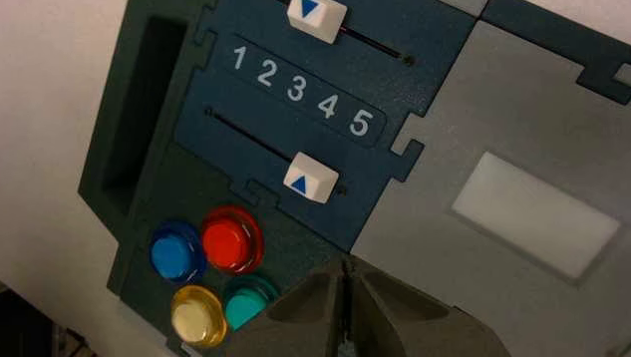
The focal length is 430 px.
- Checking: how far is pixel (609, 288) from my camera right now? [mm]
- about 141 mm
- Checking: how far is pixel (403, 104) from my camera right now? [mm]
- about 159 mm
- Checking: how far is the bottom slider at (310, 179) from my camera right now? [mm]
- about 163 mm
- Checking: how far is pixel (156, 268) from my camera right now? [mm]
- about 209 mm
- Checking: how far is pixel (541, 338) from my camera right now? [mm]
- about 151 mm
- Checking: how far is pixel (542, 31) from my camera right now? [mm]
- about 139 mm
